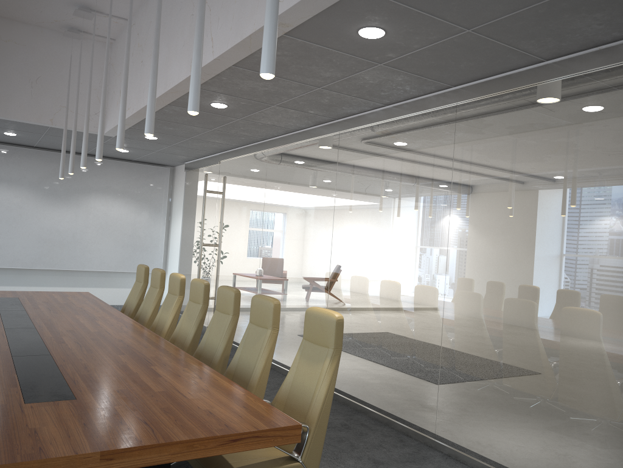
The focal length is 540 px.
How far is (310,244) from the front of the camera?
7.37 m

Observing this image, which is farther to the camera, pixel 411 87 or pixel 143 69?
pixel 143 69

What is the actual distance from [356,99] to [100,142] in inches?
111

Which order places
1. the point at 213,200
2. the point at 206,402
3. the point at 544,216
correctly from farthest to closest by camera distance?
the point at 213,200, the point at 544,216, the point at 206,402

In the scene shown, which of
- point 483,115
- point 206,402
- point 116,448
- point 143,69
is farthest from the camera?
point 143,69

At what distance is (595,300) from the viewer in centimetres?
397

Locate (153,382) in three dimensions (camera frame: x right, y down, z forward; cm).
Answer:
(-103, 98, 354)

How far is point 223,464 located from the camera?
3.40 meters

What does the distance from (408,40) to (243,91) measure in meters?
2.30

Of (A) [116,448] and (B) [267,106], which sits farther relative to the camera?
(B) [267,106]

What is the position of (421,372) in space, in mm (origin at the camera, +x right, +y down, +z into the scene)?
(1109, 1383, 5416)

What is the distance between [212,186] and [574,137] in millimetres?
7570

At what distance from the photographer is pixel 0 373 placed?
3.51m

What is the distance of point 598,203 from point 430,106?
2.09 metres

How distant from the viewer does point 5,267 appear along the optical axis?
35.8 ft

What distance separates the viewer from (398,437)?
5428 mm

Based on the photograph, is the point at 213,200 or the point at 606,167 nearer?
the point at 606,167

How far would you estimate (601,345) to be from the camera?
12.8 ft

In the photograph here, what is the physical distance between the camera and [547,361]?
426 centimetres

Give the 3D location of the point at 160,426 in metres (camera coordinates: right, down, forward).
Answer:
(-0.77, 0.98, 2.74)

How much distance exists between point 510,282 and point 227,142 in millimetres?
5874

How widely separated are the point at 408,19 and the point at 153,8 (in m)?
4.33

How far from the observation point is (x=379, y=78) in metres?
5.15
